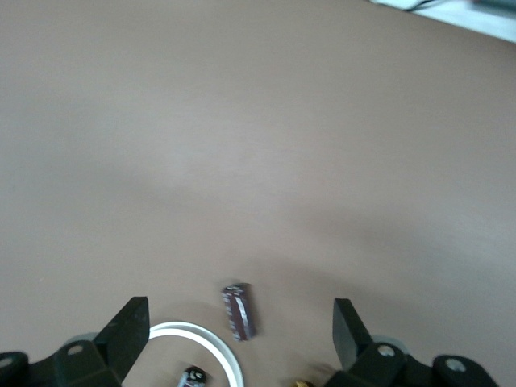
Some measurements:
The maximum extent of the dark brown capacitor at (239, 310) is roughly 0.066 meters.
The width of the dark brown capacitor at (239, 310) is 0.028 meters.
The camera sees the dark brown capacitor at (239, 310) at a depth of 0.367 meters.
